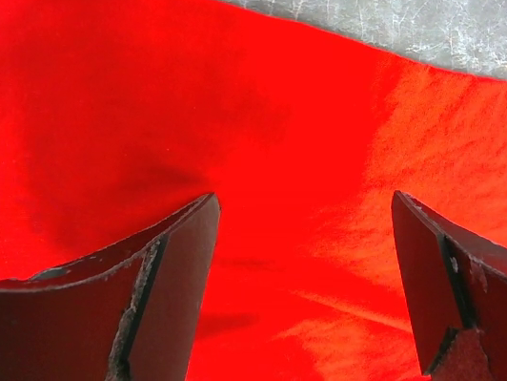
Prompt: After going 40 mm forward, am I still short of the red cloth at (146, 98)? Return a boolean.
Response: false

Prompt: Operator question: is the red cloth at (146, 98) on the right of the gripper? Return a boolean.
Response: false

